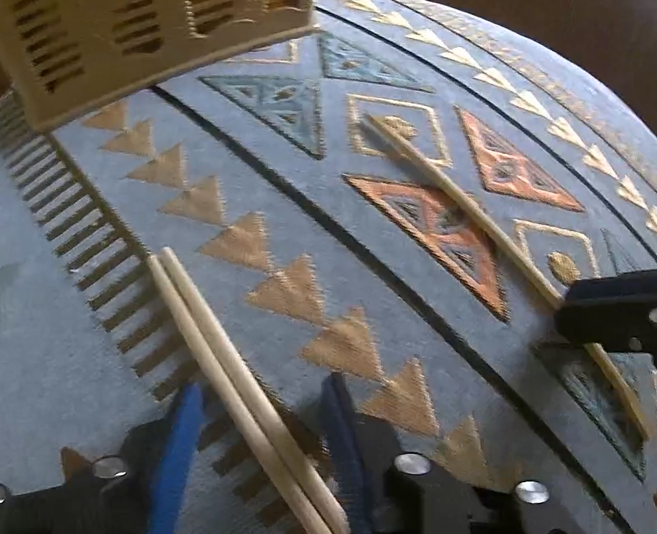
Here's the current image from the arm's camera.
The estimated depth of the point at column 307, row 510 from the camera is 10.6 cm.
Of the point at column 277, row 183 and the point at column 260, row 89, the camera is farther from the point at column 260, row 89.
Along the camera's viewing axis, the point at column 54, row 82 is 15.6 cm out.
